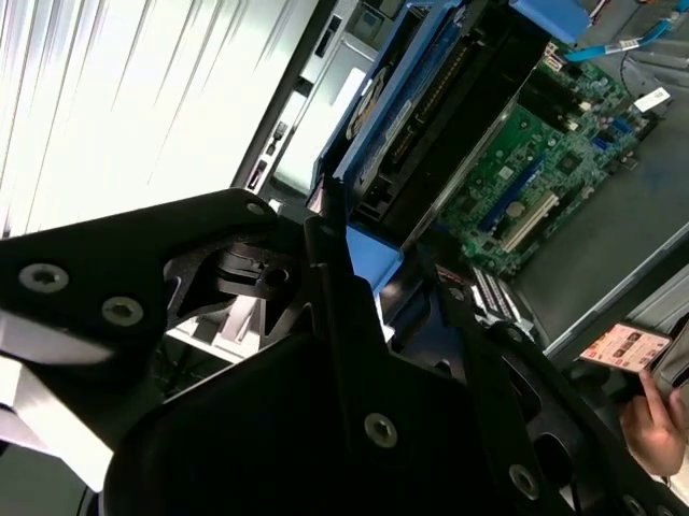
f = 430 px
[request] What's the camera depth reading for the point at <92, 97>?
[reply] 0.464 m.
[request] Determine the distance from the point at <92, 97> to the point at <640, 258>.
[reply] 0.578 m.
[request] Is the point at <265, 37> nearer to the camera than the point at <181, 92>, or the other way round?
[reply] The point at <265, 37>.
